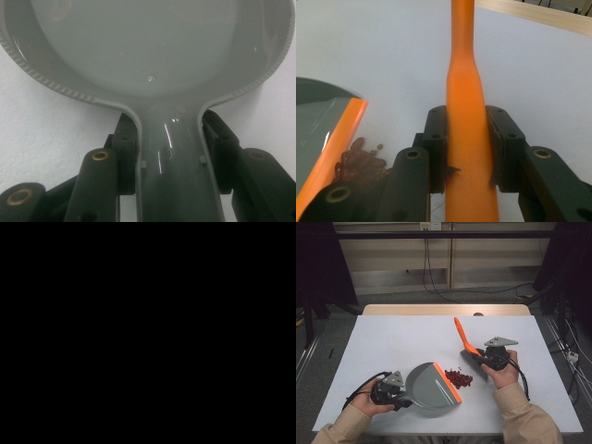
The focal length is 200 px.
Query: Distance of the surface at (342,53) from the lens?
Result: 28.3cm.
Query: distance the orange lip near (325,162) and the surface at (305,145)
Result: 3.2cm.
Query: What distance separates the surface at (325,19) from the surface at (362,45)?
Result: 12.9cm.
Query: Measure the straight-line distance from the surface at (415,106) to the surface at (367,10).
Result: 26.0cm.
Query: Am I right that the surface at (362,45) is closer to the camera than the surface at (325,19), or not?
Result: Yes.
